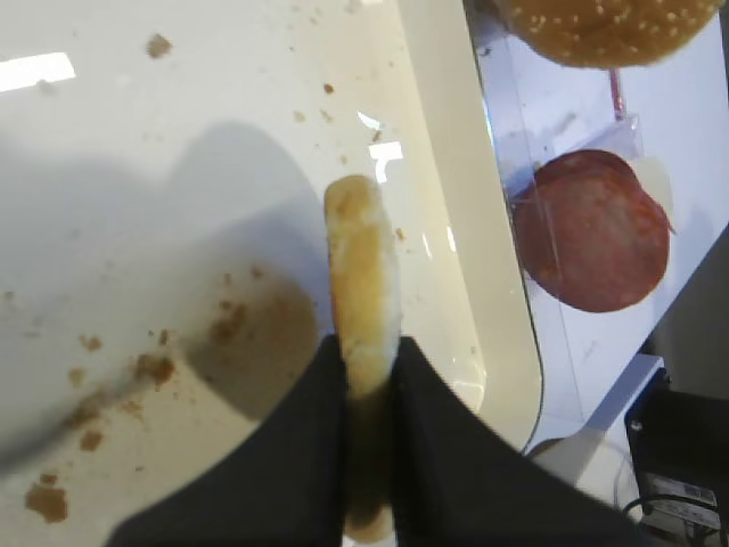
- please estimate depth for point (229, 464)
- Around 7.0 cm.
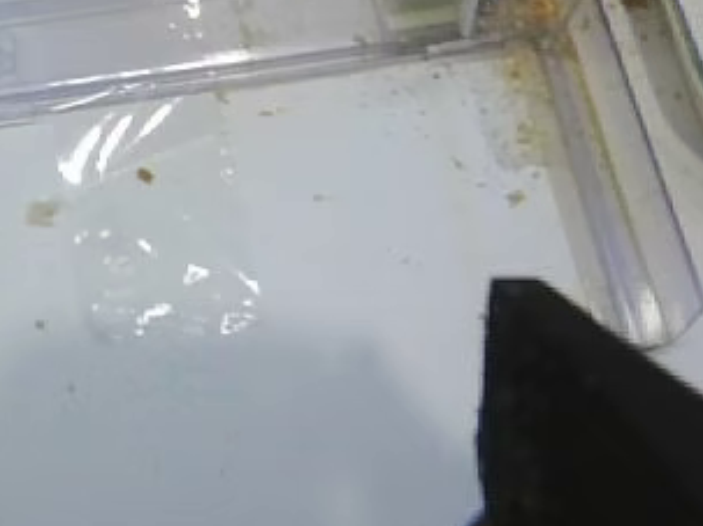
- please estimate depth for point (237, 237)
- Around 28.6 cm.
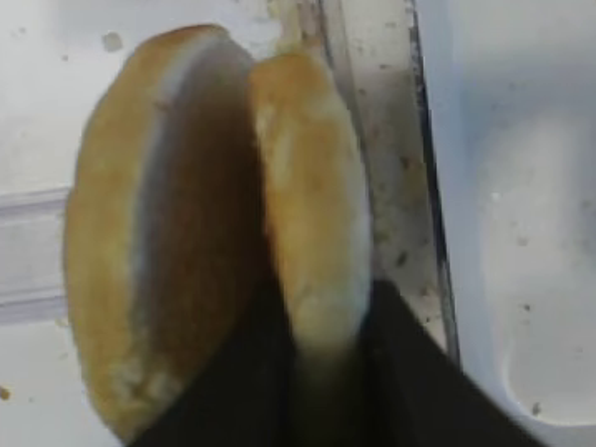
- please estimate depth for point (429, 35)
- Around 20.0 cm.
